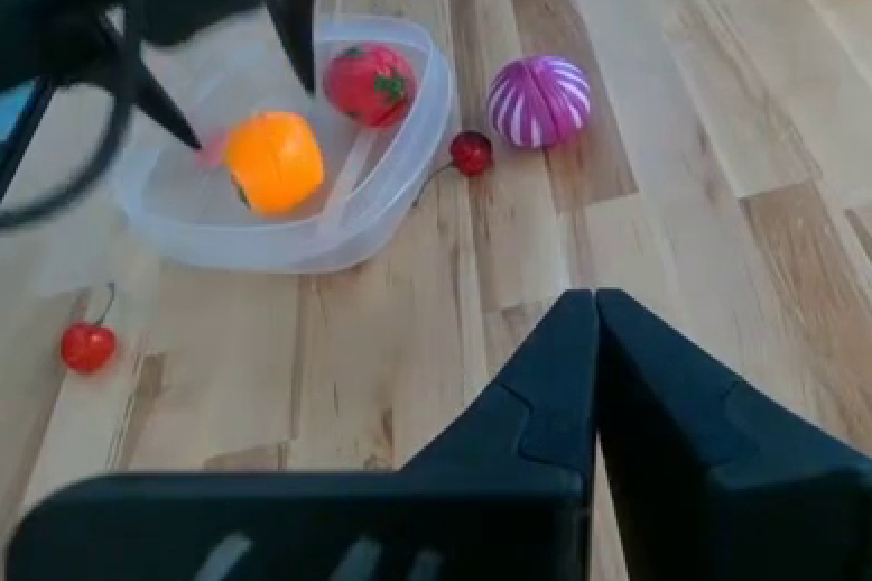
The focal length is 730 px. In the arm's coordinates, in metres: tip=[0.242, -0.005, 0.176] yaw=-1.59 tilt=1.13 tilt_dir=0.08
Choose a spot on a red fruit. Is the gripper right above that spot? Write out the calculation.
Red fruit: pixel (370, 84)
Where the gripper would land: below the image
Gap right in the image: about -0.135 m
Gap up in the image: about 0.270 m
Image right, in the arm's axes = (cos(yaw), sin(yaw)) = (cos(-1.59), sin(-1.59)) = (-0.019, -1.000)
Image up, in the arm's axes = (-sin(yaw), cos(yaw)) = (1.000, -0.019)
Move = gap right * image right + gap up * image up = -0.135 * (-0.019, -1.000) + 0.270 * (1.000, -0.019) = (0.273, 0.130) m
Goal = tip + move = (0.242, -0.005) + (0.273, 0.130) = (0.515, 0.125) m
Length of the move = sqrt(0.273^2 + 0.130^2) = 0.302 m
Lined up (within 0.02 m)? 0.302 >= 0.02, so no
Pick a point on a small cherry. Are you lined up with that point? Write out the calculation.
Small cherry: pixel (469, 149)
Where the gripper would land: below the image
Gap right in the image: about -0.081 m
Gap up in the image: about 0.231 m
Image right, in the arm's axes = (cos(yaw), sin(yaw)) = (cos(-1.59), sin(-1.59)) = (-0.019, -1.000)
Image up, in the arm's axes = (-sin(yaw), cos(yaw)) = (1.000, -0.019)
Move = gap right * image right + gap up * image up = -0.081 * (-0.019, -1.000) + 0.231 * (1.000, -0.019) = (0.233, 0.077) m
Goal = tip + move = (0.242, -0.005) + (0.233, 0.077) = (0.475, 0.072) m
Length of the move = sqrt(0.233^2 + 0.077^2) = 0.245 m
Lined up (within 0.02 m)? 0.245 >= 0.02, so no
